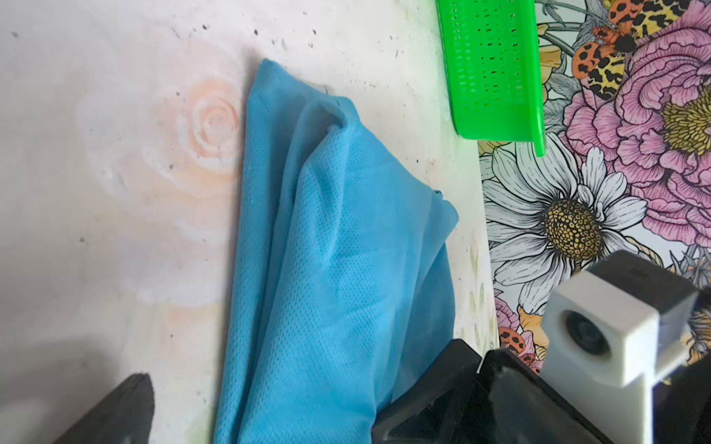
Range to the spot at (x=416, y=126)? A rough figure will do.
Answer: 13 inches
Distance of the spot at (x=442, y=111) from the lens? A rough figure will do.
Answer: 17 inches
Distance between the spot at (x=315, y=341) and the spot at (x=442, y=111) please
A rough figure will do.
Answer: 14 inches
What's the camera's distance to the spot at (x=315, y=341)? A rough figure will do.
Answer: 6 inches
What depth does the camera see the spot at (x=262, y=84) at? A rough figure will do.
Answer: 6 inches
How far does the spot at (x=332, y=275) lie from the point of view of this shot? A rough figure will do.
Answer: 6 inches
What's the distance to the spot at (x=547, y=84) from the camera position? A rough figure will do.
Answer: 25 inches
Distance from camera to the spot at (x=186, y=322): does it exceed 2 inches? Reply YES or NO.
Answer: YES
